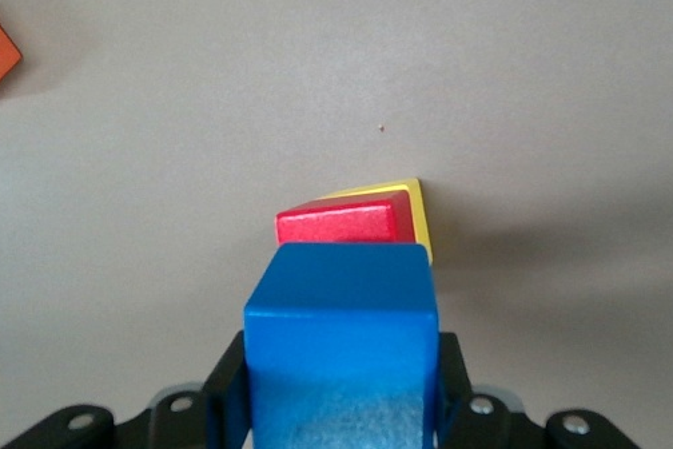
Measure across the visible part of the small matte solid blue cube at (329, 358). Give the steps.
Physical span: about 4.9 cm
Edge pixels: (246, 358), (437, 358)
Span in pixels = 437 - 246 = 191 px
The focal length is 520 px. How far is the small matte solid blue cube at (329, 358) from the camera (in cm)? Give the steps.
Depth = focal length * physical span / span in pixels = 520 * 4.9 / 191 = 13.3 cm
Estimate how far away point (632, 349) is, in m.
0.282
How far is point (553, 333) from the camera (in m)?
0.289
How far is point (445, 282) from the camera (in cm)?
29.8
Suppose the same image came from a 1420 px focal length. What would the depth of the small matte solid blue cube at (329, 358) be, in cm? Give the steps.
Depth = focal length * physical span / span in pixels = 1420 * 4.9 / 191 = 36.4 cm
